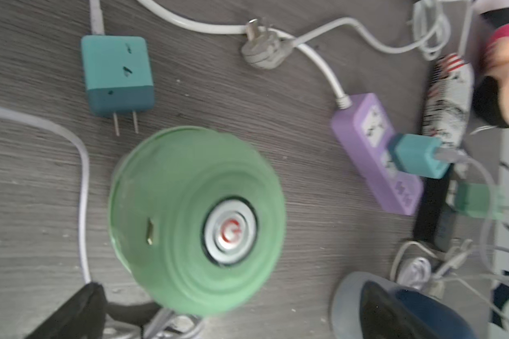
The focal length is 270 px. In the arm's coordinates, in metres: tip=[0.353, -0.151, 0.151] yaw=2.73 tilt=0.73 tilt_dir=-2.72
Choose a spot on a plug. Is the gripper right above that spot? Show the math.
Plug: pixel (263, 51)
Spot straight below the gripper: (203, 280)
Gap right in the image ≈ 0.096 m
Gap up in the image ≈ 0.131 m
Image right, in the arm's axes = (cos(yaw), sin(yaw)) = (cos(2.73), sin(2.73)) = (-0.916, 0.400)
Image up, in the arm's axes = (-sin(yaw), cos(yaw)) = (-0.400, -0.916)
Move = gap right * image right + gap up * image up = 0.096 * (-0.916, 0.400) + 0.131 * (-0.400, -0.916) = (-0.140, -0.082) m
Target = tip + move = (0.353, -0.151) + (-0.140, -0.082) = (0.213, -0.233) m
Length of the move = sqrt((-0.140)^2 + (-0.082)^2) = 0.162 m
Lined up (within 0.02 m)? 0.162 >= 0.02, so no
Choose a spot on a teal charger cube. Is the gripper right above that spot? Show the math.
Teal charger cube: pixel (117, 64)
Spot straight below the gripper: (203, 280)
Gap right in the image ≈ -0.021 m
Gap up in the image ≈ 0.103 m
Image right, in the arm's axes = (cos(yaw), sin(yaw)) = (cos(2.73), sin(2.73)) = (-0.916, 0.400)
Image up, in the arm's axes = (-sin(yaw), cos(yaw)) = (-0.400, -0.916)
Move = gap right * image right + gap up * image up = -0.021 * (-0.916, 0.400) + 0.103 * (-0.400, -0.916) = (-0.022, -0.103) m
Target = tip + move = (0.353, -0.151) + (-0.022, -0.103) = (0.331, -0.254) m
Length of the move = sqrt((-0.022)^2 + (-0.103)^2) = 0.105 m
Lined up (within 0.02 m)? 0.105 >= 0.02, so no
